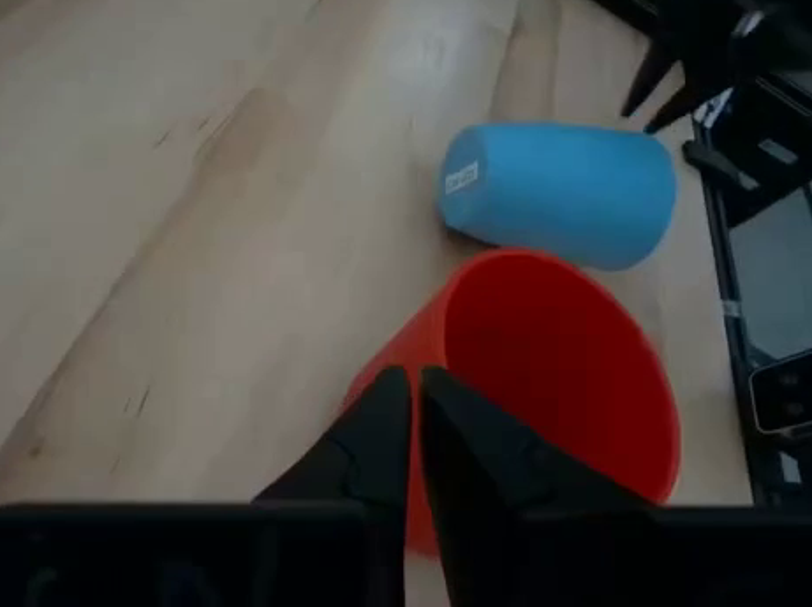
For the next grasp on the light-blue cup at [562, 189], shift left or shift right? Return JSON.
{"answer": "right"}

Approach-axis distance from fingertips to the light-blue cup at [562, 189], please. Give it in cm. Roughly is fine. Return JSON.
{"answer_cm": 19}

